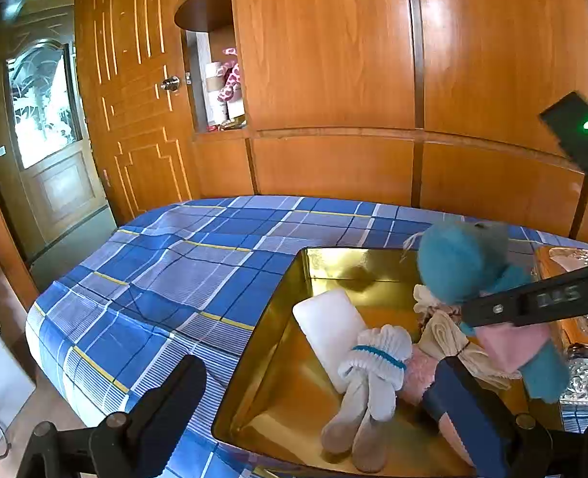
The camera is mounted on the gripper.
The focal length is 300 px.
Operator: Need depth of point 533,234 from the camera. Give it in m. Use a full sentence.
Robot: Point 533,234 appears at a camera distance of 0.44 meters.
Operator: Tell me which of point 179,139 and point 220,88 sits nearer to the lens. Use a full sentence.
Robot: Weighing point 179,139 against point 220,88 for camera distance, the nearer is point 220,88.
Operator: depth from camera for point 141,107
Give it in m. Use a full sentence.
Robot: Measured from the camera, point 141,107 is 1.24 meters away.
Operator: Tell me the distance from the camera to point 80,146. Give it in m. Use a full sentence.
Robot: By my estimate, point 80,146 is 2.65 meters from the camera.
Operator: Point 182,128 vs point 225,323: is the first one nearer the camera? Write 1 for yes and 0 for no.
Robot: 0
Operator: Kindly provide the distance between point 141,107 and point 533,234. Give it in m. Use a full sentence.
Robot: The estimated distance from point 533,234 to point 141,107 is 1.60 meters.
